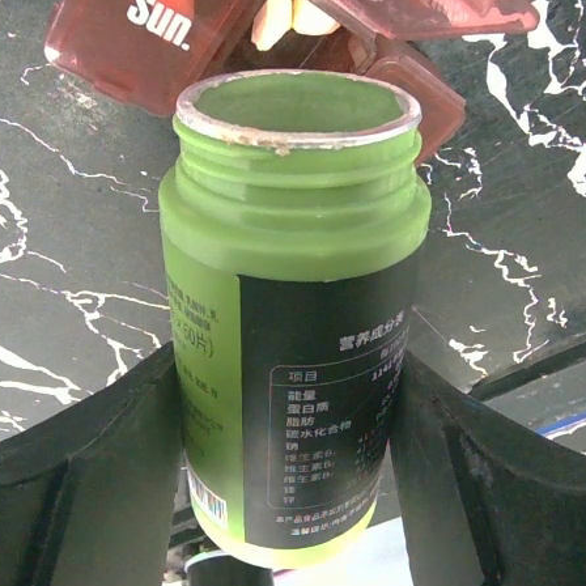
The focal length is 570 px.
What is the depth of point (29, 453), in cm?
7.5
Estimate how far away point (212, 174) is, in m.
0.087
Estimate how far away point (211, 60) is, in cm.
11.2
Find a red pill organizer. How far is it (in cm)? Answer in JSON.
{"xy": [148, 32], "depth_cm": 10.5}
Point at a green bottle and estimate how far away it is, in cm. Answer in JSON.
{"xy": [294, 202], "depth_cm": 8.5}
